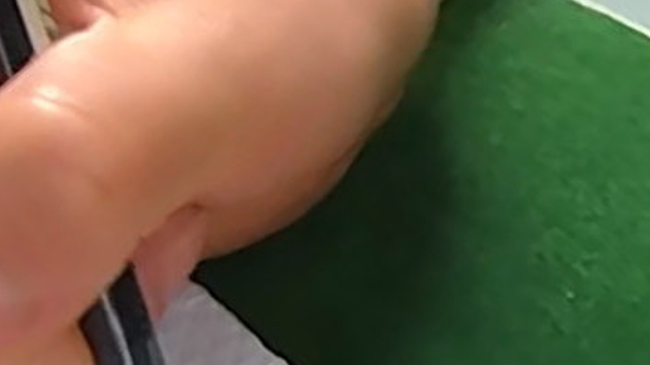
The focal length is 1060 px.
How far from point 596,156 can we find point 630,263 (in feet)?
0.123

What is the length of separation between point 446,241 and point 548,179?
0.031 meters

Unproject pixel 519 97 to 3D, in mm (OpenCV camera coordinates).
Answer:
(44, -20, 247)

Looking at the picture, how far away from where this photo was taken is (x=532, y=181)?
8.59 inches

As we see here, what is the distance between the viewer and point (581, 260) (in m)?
0.196

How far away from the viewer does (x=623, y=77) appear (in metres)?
0.255

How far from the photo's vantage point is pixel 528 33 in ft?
0.913

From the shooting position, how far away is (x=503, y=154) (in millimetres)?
227

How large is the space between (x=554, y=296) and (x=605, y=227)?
2.4 centimetres

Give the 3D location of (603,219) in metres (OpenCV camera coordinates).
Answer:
(0.052, 0.007, 0.207)

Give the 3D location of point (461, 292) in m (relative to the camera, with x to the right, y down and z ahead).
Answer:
(0.023, 0.019, 0.188)

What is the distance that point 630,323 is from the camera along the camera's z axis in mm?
182

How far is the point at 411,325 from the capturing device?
178 millimetres

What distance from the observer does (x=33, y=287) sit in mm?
107

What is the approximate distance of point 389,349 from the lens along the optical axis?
0.569 feet
